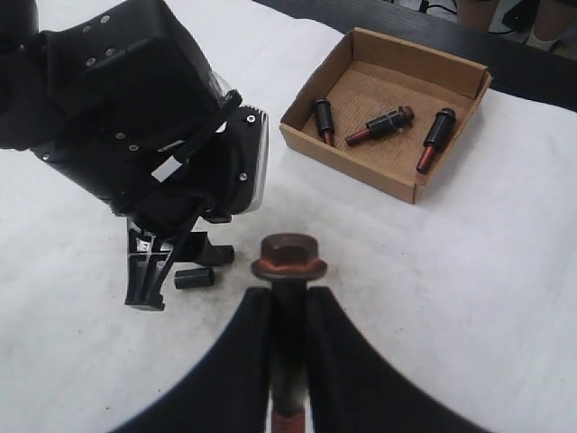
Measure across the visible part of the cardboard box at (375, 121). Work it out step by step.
Physical size ≈ 15.7 cm
Endpoints: (350, 176), (412, 44)
Apparent size = √((412 − 350)² + (176 − 44)²) = 146 px
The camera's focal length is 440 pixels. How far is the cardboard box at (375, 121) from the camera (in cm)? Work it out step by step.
Distance = focal length × physical size ÷ apparent size = 440 × 15.7 ÷ 146 = 47.3 cm
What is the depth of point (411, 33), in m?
0.53
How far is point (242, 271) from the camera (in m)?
0.42
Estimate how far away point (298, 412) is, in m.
0.12
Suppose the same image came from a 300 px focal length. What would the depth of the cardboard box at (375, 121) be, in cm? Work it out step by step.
Distance = focal length × physical size ÷ apparent size = 300 × 15.7 ÷ 146 = 32.3 cm
